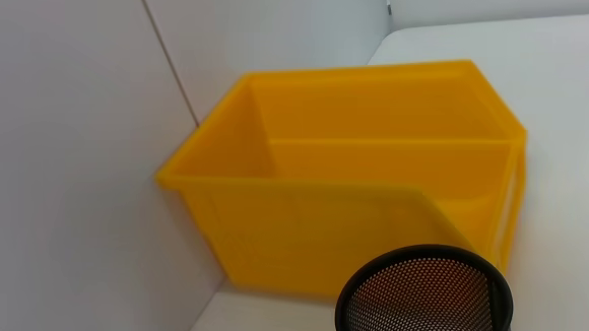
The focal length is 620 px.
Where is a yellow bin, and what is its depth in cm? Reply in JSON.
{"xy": [362, 170], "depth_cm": 50.9}
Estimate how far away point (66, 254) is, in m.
0.360
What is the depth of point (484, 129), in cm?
44.8
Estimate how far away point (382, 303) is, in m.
0.336
